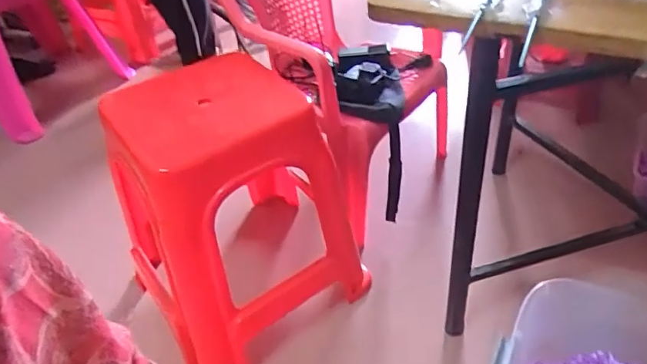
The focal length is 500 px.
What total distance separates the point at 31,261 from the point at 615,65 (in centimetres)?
69.8

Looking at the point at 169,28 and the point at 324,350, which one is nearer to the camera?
the point at 324,350

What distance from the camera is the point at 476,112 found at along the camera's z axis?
2.304 feet

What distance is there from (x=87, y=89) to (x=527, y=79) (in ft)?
5.56

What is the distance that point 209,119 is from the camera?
0.85 metres

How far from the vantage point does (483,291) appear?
3.585 ft

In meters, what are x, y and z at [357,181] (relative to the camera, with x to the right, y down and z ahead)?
(0.077, -0.002, 1.090)

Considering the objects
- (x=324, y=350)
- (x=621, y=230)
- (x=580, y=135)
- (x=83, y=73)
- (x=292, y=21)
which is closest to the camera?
(x=621, y=230)

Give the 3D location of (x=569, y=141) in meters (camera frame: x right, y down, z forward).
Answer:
(0.773, -0.126, 1.488)

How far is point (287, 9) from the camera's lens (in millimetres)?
1200

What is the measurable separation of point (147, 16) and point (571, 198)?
151.0 centimetres

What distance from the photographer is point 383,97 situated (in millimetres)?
1088

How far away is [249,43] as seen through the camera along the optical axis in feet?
5.70

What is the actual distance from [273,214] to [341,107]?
1.232 feet

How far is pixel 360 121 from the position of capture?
40.05 inches

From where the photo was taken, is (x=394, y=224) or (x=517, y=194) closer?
(x=394, y=224)

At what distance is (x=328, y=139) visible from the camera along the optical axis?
41.25 inches

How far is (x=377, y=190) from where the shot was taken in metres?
1.10

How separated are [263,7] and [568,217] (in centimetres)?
93.1

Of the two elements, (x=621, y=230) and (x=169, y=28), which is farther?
(x=169, y=28)

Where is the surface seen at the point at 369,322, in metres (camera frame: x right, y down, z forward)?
(0.100, 0.297, 1.074)

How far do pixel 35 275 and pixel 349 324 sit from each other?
87.6 cm

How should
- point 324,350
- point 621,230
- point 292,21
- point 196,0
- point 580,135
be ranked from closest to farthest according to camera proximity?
point 621,230 → point 324,350 → point 292,21 → point 580,135 → point 196,0
